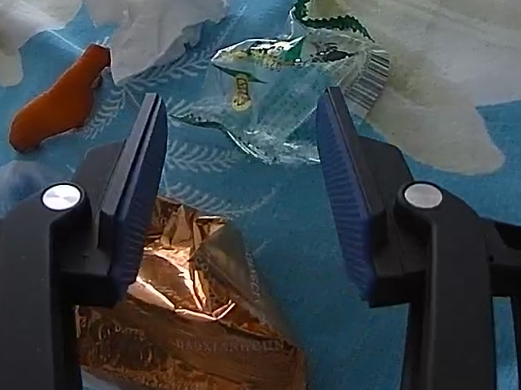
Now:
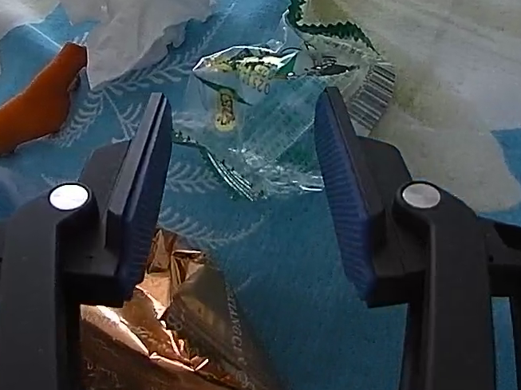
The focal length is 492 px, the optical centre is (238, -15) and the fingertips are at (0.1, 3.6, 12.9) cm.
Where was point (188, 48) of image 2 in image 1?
[204, 47]
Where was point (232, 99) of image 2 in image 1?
[247, 81]
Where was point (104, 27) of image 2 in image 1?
[126, 29]
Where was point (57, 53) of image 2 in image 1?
[80, 55]
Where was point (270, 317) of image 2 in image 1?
[284, 278]
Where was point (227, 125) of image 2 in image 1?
[243, 105]
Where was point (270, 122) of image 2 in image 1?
[279, 106]
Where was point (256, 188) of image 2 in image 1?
[270, 156]
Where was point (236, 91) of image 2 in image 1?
[251, 74]
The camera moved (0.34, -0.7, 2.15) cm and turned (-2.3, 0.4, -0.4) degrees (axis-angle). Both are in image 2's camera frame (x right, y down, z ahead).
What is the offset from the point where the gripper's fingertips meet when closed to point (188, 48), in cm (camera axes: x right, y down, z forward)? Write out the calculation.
Match in image 1: (204, 47)
Lens distortion: small
With the camera's turn undone = (204, 47) rotated by (2.3, -0.4, 0.4) degrees = (200, 27)
Shift in y = 27 − 48 = -21 px
Pixels from centre = 27 − (-15) = 42 px
Depth = (focal length × move down − pixels from centre × move ahead) ÷ shift = (492 × (-0.7) − 42 × 2.15) ÷ (-21) = (-344.4 − 90.3) ÷ (-21) = -434.7 ÷ (-21) = 20.7 cm
Right of the camera = (x − centre x) × depth ÷ focal length = (188 − 238) × 20.7 ÷ 492 = -2.1 cm
Down from the camera = (y − centre y) × depth ÷ focal length = (48 − (-15)) × 20.7 ÷ 492 = 2.7 cm
From the fingertips = (right, down, depth) − fingertips = (-2.1, 2.7, 20.7) − (0.1, 3.6, 12.9) = (-2.2, -0.9, 7.8) cm
Would the fingertips close on that exact spot? no
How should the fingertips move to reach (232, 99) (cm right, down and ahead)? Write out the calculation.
Match in image 1: (247, 81)
Lens distortion: small
With the camera's turn undone = (247, 81) rotated by (2.3, -0.4, 0.4) degrees = (243, 61)
Shift in y = 61 − 99 = -38 px
Pixels from centre = 61 − (-15) = 76 px
Depth = (focal length × move down − pixels from centre × move ahead) ÷ shift = (492 × (-0.7) − 76 × 2.15) ÷ (-38) = (-344.4 − 163.4) ÷ (-38) = -507.8 ÷ (-38) = 13.4 cm
Right of the camera = (x − centre x) × depth ÷ focal length = (232 − 238) × 13.4 ÷ 492 = -0.2 cm
Down from the camera = (y − centre y) × depth ÷ focal length = (99 − (-15)) × 13.4 ÷ 492 = 3.1 cm
From the fingertips = (right, down, depth) − fingertips = (-0.2, 3.1, 13.4) − (0.1, 3.6, 12.9) = (-0.3, -0.5, 0.5) cm
Would the fingertips close on that exact spot? maybe
